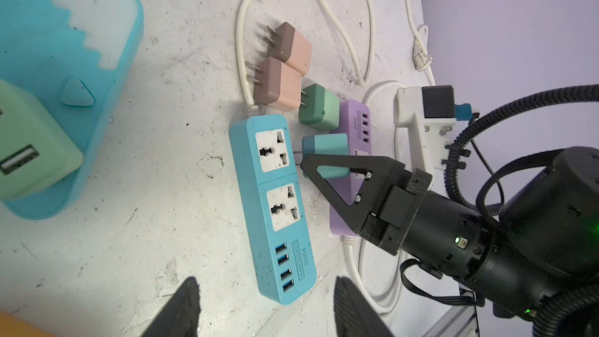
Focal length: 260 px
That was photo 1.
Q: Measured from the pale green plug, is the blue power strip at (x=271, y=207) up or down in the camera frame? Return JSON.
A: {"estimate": "down"}
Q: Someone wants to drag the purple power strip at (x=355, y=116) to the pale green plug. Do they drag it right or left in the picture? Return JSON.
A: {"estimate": "left"}
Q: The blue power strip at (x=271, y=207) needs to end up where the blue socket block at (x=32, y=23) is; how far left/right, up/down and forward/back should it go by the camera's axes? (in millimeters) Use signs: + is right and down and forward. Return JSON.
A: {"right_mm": -126, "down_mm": -111, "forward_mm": -93}
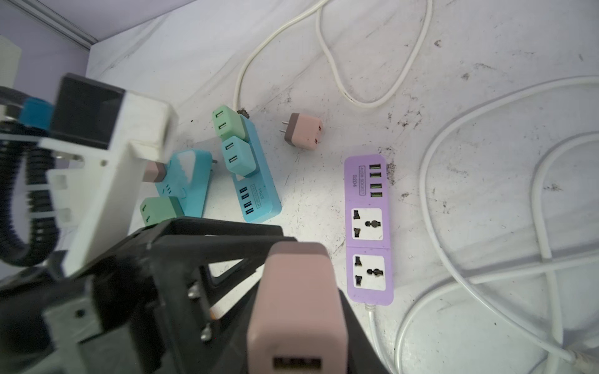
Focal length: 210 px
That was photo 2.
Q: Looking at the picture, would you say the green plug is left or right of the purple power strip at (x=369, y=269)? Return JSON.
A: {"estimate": "left"}
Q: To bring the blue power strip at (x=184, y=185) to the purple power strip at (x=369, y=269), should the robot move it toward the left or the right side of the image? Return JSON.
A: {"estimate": "right"}
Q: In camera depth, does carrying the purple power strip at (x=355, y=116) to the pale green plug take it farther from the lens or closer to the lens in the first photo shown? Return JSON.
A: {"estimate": "closer"}
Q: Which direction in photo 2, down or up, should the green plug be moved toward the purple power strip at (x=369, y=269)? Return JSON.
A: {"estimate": "down"}
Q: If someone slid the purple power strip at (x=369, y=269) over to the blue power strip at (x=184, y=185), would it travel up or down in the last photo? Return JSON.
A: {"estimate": "up"}
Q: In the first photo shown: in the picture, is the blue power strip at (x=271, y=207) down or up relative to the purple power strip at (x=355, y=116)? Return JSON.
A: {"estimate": "down"}
